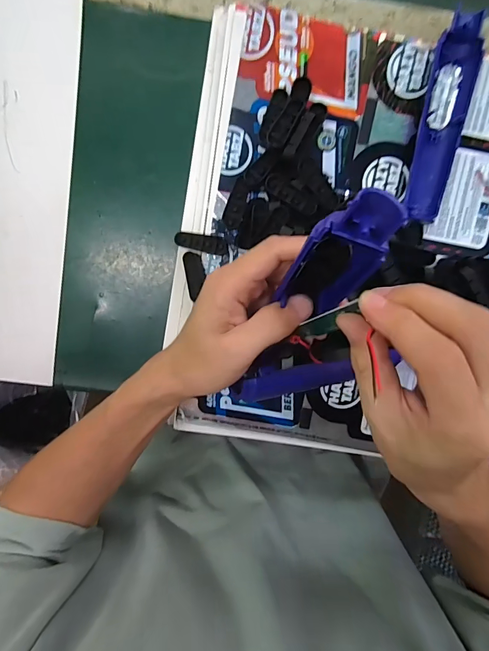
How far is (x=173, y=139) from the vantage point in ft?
1.15

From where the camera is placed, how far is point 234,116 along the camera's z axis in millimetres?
342

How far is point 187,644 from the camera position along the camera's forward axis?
0.24 metres

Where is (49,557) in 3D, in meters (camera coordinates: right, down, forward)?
(-0.155, 0.184, 0.306)

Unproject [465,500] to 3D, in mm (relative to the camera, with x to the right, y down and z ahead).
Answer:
(135, 106, 234)

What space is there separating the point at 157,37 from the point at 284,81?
4.75 inches

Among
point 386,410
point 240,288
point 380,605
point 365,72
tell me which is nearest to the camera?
point 386,410

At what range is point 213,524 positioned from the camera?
0.36 metres

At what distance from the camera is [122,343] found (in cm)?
36.8

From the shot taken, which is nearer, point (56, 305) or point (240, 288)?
point (240, 288)

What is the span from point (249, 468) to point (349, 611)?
0.549 feet

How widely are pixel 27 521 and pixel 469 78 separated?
1.726ft

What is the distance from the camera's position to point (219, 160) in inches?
13.68

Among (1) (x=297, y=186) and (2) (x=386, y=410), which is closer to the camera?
(2) (x=386, y=410)

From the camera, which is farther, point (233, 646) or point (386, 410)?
point (233, 646)

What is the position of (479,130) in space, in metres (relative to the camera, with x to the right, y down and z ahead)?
(0.211, -0.175, 0.347)

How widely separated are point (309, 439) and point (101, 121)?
1.158 ft

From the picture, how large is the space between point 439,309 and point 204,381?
14.2 centimetres

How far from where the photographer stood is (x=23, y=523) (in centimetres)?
31.7

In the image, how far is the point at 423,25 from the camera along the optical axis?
0.35 metres

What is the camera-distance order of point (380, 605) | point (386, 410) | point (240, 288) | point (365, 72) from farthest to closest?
point (365, 72), point (380, 605), point (240, 288), point (386, 410)

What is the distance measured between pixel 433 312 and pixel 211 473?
1.059 ft

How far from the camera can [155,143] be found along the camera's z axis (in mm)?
353
